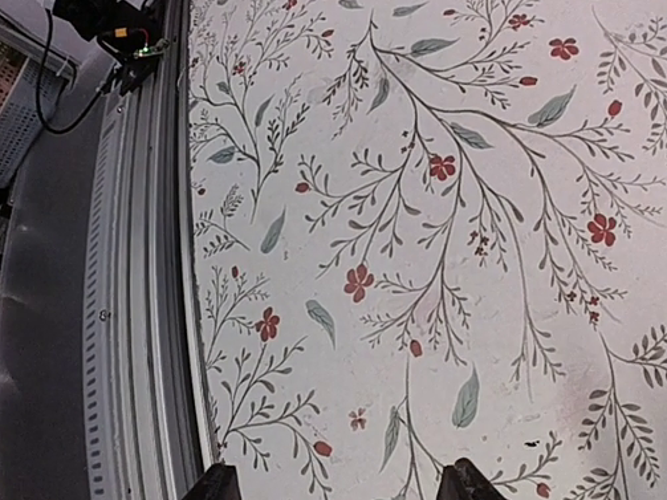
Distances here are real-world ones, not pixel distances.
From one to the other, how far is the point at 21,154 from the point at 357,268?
2.912ft

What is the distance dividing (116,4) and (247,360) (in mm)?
500

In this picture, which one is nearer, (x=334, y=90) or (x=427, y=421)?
(x=427, y=421)

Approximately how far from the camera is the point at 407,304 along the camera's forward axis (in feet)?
0.698

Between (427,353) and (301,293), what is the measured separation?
0.273ft

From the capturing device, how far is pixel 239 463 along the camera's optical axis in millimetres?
239

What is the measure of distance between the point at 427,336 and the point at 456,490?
12.0cm

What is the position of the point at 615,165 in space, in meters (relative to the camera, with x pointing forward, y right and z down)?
(0.173, 0.127, -0.038)

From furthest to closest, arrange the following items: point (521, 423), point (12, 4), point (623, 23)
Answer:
point (12, 4)
point (623, 23)
point (521, 423)

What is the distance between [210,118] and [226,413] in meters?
0.243

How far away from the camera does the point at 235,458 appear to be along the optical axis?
24.1 centimetres

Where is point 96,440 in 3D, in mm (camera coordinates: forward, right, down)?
(324, -201, 162)

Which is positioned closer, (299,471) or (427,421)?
(427,421)

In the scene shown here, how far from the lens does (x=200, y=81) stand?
0.405 m

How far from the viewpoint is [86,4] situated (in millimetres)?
435

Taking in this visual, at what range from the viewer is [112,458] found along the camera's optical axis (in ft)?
1.000

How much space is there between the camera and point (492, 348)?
7.21 inches

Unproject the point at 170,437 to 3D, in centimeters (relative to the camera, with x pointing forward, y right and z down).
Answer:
(28.0, -11.2, 12.9)

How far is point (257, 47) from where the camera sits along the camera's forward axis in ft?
1.206

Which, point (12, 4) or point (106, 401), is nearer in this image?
point (106, 401)

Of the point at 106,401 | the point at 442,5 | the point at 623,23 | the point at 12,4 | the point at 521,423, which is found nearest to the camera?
the point at 521,423

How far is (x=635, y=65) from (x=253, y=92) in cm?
27.4

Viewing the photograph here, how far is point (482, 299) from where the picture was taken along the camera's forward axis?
0.633ft
